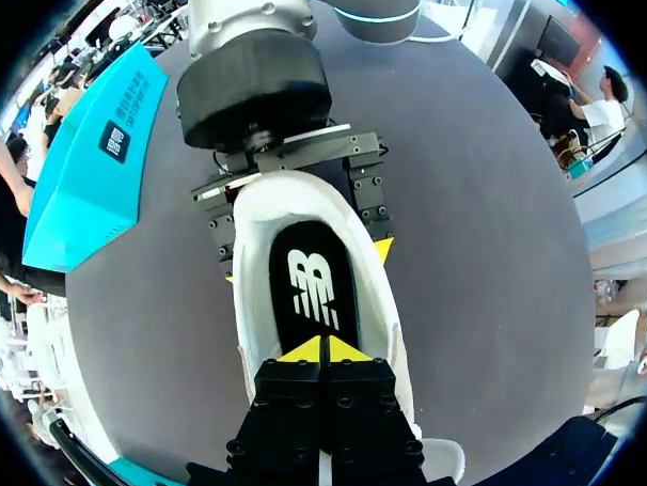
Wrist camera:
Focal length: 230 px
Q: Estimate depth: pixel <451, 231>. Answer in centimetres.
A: 19.5 centimetres
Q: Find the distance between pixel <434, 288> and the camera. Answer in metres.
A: 0.185 metres
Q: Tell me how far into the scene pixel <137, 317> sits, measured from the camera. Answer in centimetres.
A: 20.1 centimetres
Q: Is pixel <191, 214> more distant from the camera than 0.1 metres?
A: yes
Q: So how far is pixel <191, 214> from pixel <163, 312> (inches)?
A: 4.6 inches
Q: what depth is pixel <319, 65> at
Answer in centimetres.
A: 7.2 centimetres
